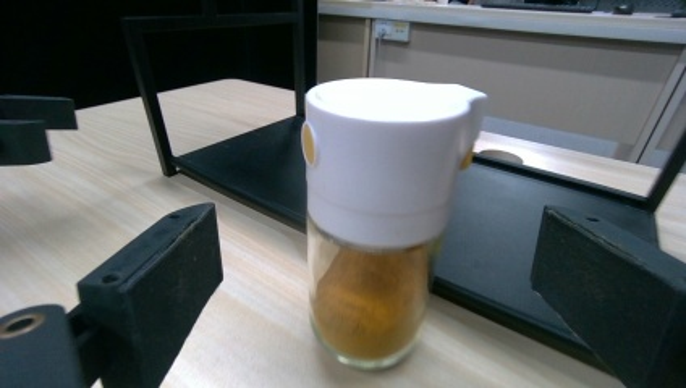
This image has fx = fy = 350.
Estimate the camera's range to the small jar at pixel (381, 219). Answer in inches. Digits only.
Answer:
5.7
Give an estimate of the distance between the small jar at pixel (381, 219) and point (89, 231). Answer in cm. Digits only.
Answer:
26.0
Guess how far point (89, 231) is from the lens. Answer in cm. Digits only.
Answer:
28.2
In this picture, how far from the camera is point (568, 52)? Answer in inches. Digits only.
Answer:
48.2
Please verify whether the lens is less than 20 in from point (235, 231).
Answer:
yes
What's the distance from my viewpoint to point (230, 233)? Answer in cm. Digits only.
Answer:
28.5
